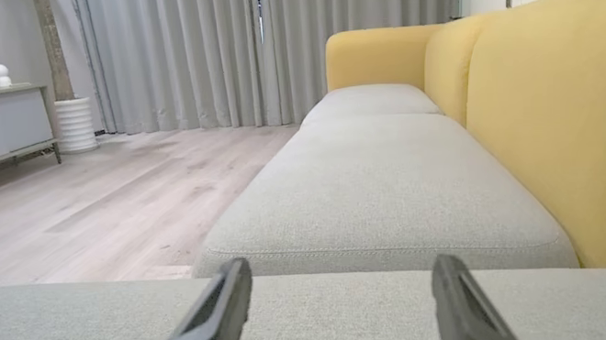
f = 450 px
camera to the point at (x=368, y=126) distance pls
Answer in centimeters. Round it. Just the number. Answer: 133
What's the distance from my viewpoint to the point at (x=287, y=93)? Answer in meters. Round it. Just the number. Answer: 3.82
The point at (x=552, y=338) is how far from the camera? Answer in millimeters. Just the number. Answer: 319
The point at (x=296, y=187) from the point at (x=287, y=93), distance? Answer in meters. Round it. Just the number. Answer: 3.08
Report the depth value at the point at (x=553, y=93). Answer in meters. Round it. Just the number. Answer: 0.78
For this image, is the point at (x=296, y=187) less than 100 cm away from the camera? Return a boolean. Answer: True
